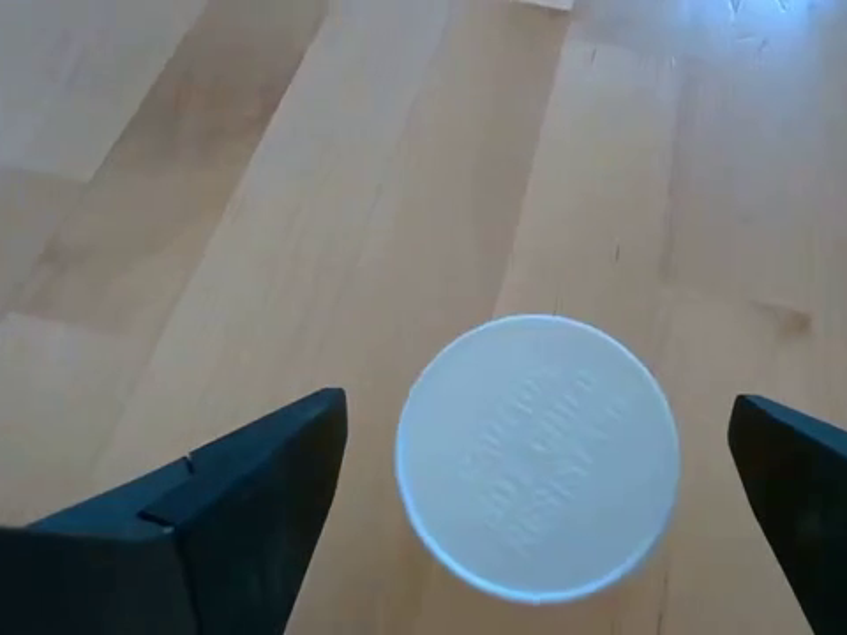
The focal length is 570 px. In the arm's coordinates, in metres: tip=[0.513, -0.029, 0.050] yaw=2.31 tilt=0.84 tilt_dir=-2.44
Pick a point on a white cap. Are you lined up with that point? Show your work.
White cap: pixel (540, 441)
Going straight down, the gripper lands at: (541, 422)
Offset right in the picture ≈ -0.002 m
Offset up in the picture ≈ -0.009 m
Picture right, in the arm's axes = (cos(yaw), sin(yaw)) = (cos(2.31), sin(2.31)) = (-0.674, 0.739)
Picture up, in the arm's axes = (-sin(yaw), cos(yaw)) = (-0.739, -0.674)
Move = offset right * picture right + offset up * picture up = -0.002 * (-0.674, 0.739) + (-0.009) * (-0.739, -0.674) = (0.008, 0.005) m
Goal = tip + move = (0.513, -0.029) + (0.008, 0.005) = (0.521, -0.024) m
Length of the move = sqrt(0.008^2 + 0.005^2) = 0.009 m
Lined up (within 0.02 m)? 0.009 < 0.02, so yes
